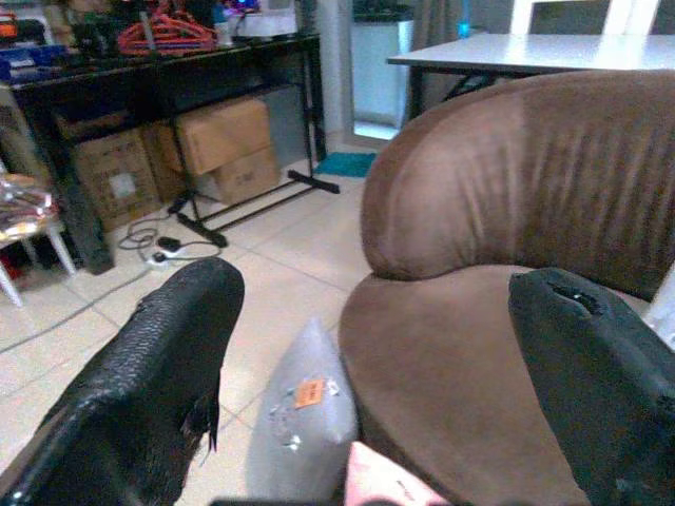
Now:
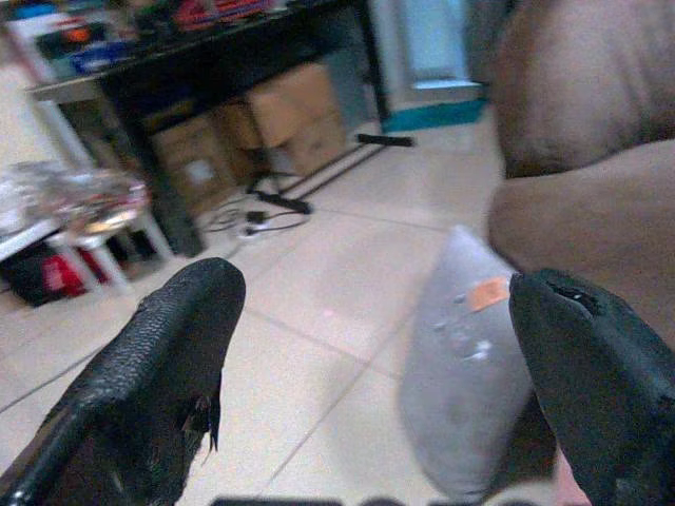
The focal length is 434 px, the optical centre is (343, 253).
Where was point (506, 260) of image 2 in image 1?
[340, 362]
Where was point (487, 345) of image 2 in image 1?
[299, 440]
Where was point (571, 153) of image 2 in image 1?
[417, 267]
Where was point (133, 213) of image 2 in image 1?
[35, 226]
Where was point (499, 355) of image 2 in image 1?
[305, 451]
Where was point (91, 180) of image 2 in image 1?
out of view
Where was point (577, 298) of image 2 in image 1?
on the gripper
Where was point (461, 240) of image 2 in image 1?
[309, 332]
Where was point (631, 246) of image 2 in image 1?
[423, 373]
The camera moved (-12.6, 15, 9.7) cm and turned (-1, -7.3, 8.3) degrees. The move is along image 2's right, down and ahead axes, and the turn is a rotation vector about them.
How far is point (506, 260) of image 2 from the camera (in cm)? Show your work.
Same point in image 1: (340, 362)
Lens distortion: small
With the camera's turn undone = (340, 362) rotated by (1, 7.3, -8.3) degrees = (411, 350)
Parallax in x = 411 - 506 = -95 px
Pixels from centre = 411 - 343 = 68 px
Depth = (focal length * move right - pixels from centre * move ahead) / parallax = (434 * (-12.6) - 68 * 9.7) / (-95) = (-5468.4 - 659.6) / (-95) = -6128 / (-95) = 64.5 cm
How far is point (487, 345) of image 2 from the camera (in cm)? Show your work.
Same point in image 1: (299, 440)
Lens distortion: small
With the camera's turn undone = (299, 440) rotated by (1, 7.3, -8.3) degrees = (381, 431)
Parallax in x = 381 - 487 = -106 px
Pixels from centre = 381 - 343 = 38 px
Depth = (focal length * move right - pixels from centre * move ahead) / parallax = (434 * (-12.6) - 38 * 9.7) / (-106) = (-5468.4 - 368.6) / (-106) = -5837 / (-106) = 55.1 cm
